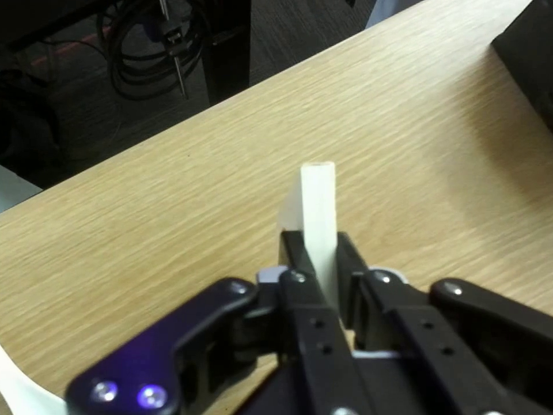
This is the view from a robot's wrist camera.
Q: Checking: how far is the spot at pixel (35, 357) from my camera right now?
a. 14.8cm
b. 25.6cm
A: b.
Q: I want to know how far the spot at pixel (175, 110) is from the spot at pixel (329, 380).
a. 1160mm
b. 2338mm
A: a.
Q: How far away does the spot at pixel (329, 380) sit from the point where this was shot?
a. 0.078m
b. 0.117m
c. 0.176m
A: a.
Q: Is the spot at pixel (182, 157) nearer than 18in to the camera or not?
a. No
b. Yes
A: b.
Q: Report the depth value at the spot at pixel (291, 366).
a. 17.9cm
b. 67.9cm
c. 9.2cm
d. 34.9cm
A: c.
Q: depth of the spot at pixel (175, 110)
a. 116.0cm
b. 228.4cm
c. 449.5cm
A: a.
